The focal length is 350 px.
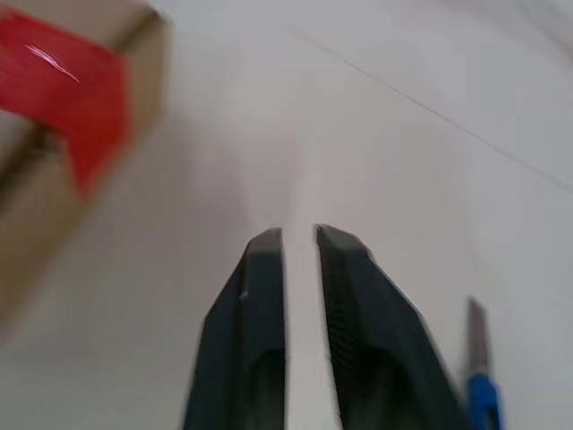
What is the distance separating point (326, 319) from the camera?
0.077m

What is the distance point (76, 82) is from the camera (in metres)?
0.123

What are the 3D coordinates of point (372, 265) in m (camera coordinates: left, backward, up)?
(-0.019, -0.073, -0.011)

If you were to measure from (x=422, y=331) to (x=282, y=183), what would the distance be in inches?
5.68

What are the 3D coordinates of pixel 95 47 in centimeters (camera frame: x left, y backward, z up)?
(7.2, -13.3, 6.4)

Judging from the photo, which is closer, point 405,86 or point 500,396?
point 500,396

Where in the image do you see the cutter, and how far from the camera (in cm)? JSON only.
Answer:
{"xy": [483, 396], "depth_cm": 15.0}

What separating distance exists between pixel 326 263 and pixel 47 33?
138mm

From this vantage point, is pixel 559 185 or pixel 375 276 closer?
pixel 375 276

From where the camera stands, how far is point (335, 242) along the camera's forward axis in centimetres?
8.0

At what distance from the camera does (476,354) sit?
0.534 ft

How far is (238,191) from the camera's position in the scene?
19.0 centimetres

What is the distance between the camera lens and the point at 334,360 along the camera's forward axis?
0.070 metres

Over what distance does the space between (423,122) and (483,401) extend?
18.8cm

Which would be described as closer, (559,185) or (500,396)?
(500,396)

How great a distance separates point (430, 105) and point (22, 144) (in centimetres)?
26.8

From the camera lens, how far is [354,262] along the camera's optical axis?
2.86 inches

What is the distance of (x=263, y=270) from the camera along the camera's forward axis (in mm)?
72
